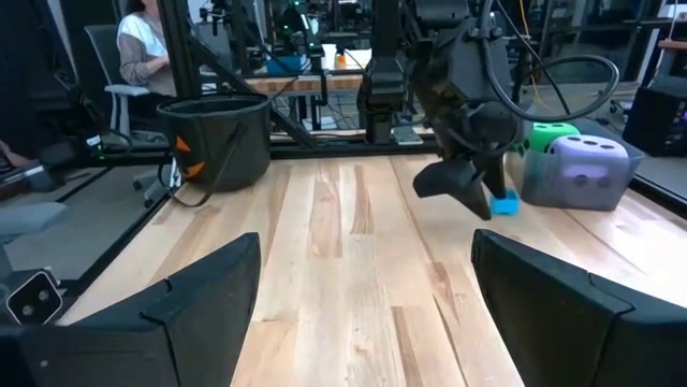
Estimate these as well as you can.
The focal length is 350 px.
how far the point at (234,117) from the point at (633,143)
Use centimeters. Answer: That's roughly 349.0 cm.
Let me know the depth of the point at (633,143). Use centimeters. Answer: Close to 284.9 cm.
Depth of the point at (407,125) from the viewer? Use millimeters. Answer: Roughly 786 mm.
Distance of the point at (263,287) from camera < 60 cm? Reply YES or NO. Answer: YES
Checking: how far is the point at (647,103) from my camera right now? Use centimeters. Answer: 273.9 cm, roughly.
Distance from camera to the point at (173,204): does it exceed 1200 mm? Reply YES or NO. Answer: NO
